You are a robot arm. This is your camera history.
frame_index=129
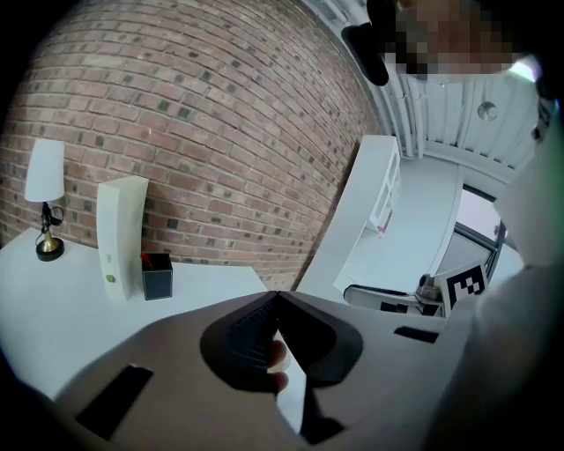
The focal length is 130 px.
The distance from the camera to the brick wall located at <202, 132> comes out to 38.6 centimeters.
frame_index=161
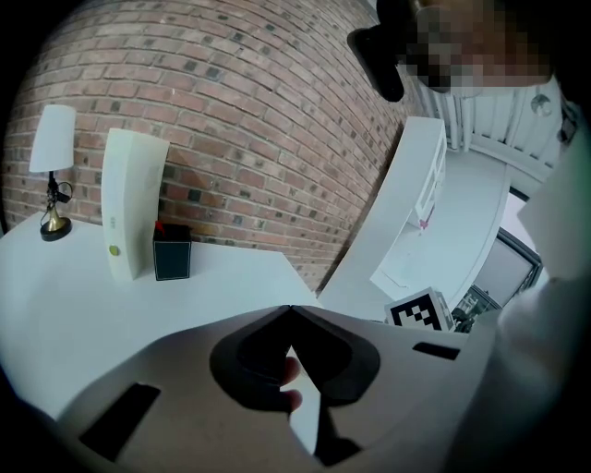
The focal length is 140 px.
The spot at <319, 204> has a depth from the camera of 70.8 centimeters.
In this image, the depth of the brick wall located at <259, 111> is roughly 37.3 centimeters.
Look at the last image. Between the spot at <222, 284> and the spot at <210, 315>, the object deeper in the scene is the spot at <222, 284>.
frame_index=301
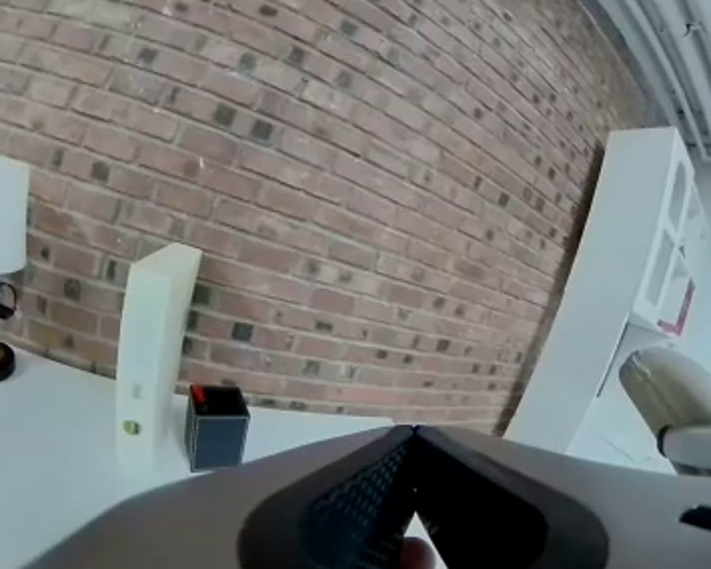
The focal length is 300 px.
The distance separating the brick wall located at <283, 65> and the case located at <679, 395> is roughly 77.3 centimeters.
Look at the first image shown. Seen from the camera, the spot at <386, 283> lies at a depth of 134.5 centimeters.
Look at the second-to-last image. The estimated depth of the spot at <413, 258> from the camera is 117.0 centimeters.
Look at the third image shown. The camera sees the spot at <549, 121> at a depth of 77.5 centimeters.
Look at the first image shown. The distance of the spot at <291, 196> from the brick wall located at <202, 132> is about 53.0 centimeters.
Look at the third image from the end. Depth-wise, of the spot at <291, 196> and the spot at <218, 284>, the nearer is the spot at <218, 284>.
